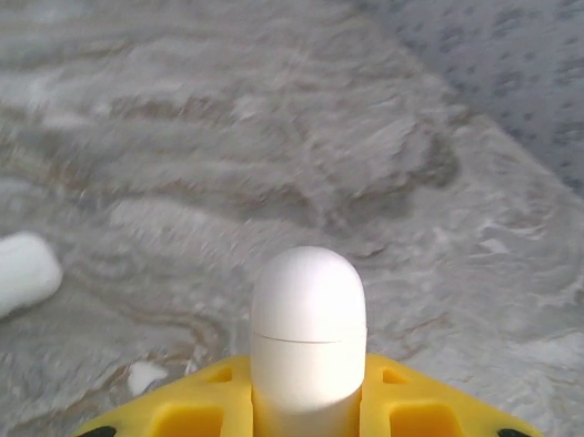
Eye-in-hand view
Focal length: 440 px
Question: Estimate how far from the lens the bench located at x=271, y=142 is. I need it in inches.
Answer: 16.8 inches

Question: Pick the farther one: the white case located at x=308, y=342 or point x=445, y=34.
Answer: Point x=445, y=34

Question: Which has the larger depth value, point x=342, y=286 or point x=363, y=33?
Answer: Point x=363, y=33

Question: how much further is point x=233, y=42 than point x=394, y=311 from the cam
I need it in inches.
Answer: 6.5 inches

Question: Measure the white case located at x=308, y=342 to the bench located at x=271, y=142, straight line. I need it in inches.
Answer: 14.6 inches

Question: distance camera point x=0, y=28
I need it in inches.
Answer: 15.5 inches

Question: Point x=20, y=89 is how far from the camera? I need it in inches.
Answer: 14.1 inches

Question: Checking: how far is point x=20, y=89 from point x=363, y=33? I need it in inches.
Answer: 19.0 inches

